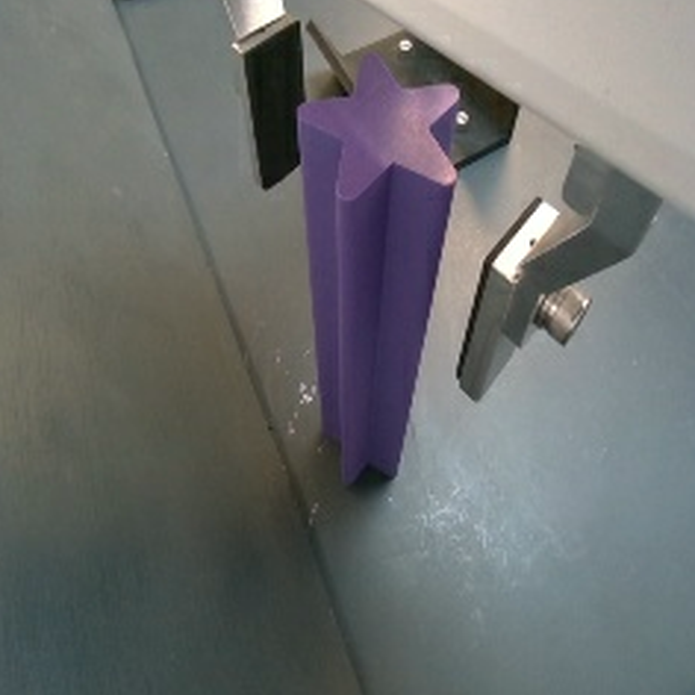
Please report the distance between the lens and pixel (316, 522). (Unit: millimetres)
226 millimetres
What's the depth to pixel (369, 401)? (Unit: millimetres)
188 millimetres
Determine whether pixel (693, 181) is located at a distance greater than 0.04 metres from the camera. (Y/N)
Y
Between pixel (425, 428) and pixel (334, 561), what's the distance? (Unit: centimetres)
7.0 centimetres
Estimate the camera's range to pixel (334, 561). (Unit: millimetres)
219 millimetres
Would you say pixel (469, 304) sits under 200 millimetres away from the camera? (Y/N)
N
